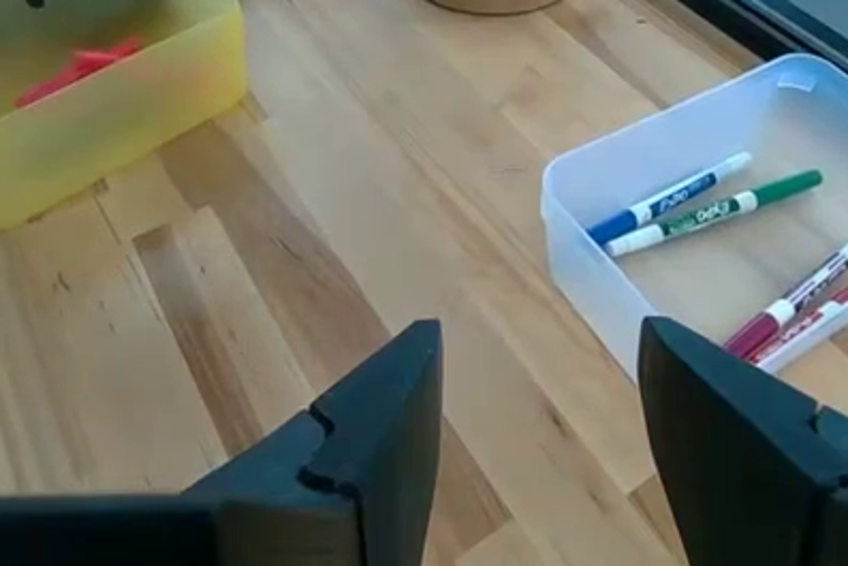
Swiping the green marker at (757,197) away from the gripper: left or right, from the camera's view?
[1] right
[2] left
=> [1] right
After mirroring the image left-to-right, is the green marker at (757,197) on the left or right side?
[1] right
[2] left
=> [2] left
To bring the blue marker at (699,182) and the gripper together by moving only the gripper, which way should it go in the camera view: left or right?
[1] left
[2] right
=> [2] right
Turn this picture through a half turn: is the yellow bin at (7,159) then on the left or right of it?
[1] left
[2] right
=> [2] right
